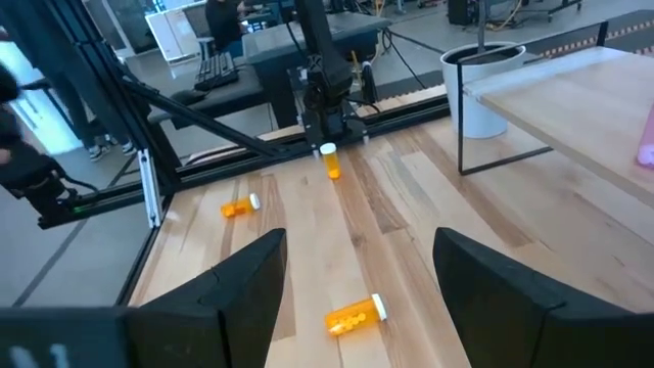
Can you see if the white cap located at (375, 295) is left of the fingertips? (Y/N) N
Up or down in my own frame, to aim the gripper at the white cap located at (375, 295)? It's down.
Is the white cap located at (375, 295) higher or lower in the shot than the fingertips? In the shot, the white cap located at (375, 295) appears lower than the fingertips.
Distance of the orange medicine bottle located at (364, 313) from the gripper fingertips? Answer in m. Estimated at 0.270 meters.
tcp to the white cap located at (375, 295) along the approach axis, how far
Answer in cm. Estimated 19.3 centimeters.
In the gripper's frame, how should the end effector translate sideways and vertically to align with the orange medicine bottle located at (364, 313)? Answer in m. Move 0.024 meters right and 0.195 meters down.
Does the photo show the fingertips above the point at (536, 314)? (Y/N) Y.
